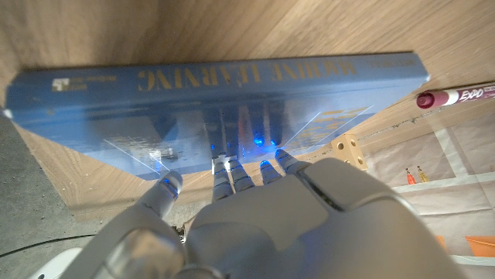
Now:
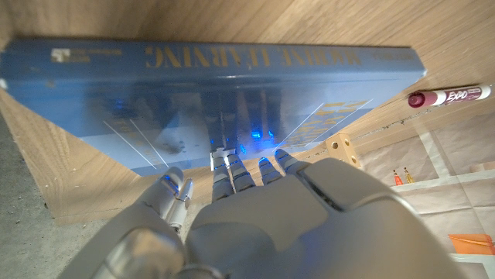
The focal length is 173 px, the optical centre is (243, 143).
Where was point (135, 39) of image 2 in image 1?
[129, 63]
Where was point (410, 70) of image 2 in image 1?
[410, 77]
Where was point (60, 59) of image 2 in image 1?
[60, 88]
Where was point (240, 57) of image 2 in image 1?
[230, 75]
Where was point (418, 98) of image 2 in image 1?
[427, 99]
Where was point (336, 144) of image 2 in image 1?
[341, 145]
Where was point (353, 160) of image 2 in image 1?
[360, 160]
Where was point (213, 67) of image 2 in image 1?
[203, 87]
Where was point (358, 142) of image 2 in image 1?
[367, 140]
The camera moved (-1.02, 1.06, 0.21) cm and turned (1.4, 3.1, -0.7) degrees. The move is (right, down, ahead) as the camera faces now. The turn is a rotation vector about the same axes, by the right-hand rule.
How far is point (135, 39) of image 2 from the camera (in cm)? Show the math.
Match in image 1: (129, 63)
Lens distortion: small, but non-square pixels can throw off triangulation
Estimated depth: about 8.4 cm
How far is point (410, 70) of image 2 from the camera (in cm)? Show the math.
Match in image 1: (410, 77)
Lens distortion: small, but non-square pixels can throw off triangulation
Estimated depth: about 12.3 cm
